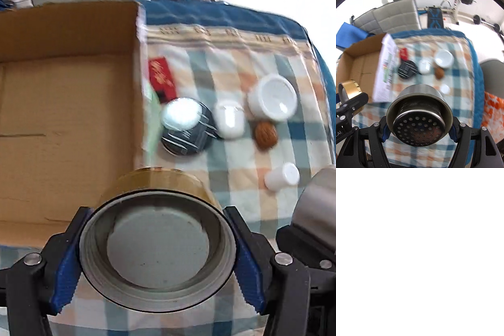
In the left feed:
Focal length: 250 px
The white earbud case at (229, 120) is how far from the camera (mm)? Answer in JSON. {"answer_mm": 324}
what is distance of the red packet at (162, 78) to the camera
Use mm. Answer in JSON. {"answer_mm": 336}
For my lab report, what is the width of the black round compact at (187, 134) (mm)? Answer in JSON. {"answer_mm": 70}
